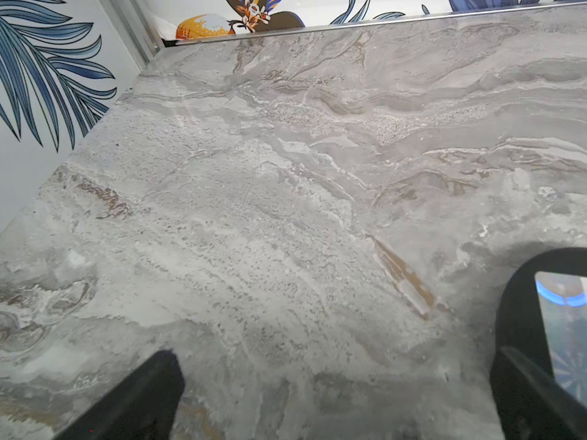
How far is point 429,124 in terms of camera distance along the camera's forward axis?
9.19 inches

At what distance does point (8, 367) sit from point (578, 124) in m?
0.372

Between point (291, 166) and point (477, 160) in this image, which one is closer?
point (477, 160)

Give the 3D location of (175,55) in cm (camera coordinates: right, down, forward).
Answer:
(-14.1, -19.1, 40.9)

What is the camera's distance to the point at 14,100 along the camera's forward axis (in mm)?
316

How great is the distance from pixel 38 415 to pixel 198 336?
7.9cm

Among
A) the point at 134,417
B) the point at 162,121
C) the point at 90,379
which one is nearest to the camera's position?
the point at 134,417

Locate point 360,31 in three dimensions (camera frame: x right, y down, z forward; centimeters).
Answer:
(7.7, -20.0, 34.7)

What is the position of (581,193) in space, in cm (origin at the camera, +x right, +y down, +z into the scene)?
(16.8, -1.4, 17.1)

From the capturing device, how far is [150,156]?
11.47 inches

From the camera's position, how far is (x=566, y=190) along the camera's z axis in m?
0.175

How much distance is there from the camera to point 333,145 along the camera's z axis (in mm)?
246

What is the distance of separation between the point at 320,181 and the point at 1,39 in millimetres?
302

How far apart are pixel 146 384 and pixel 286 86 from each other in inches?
10.74

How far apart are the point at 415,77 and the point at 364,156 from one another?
0.340 ft

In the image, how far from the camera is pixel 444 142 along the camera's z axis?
0.220 meters

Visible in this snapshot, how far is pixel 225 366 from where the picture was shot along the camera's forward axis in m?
0.174

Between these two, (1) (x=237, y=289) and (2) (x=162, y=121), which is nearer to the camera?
(1) (x=237, y=289)

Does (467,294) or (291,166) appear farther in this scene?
(291,166)

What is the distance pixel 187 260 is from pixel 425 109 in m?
0.201

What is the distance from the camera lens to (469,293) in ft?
0.523

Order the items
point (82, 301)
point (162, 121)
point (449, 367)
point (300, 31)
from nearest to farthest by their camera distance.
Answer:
1. point (449, 367)
2. point (82, 301)
3. point (162, 121)
4. point (300, 31)

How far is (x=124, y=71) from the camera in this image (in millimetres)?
410
